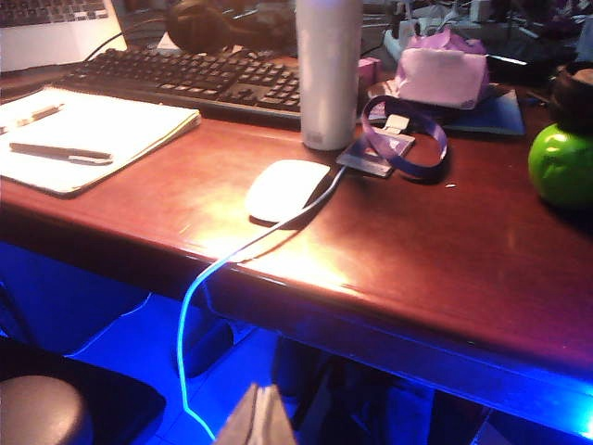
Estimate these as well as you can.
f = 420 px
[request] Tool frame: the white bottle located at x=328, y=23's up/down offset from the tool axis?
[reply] up 50 millimeters
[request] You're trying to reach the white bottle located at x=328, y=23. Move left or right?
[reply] right
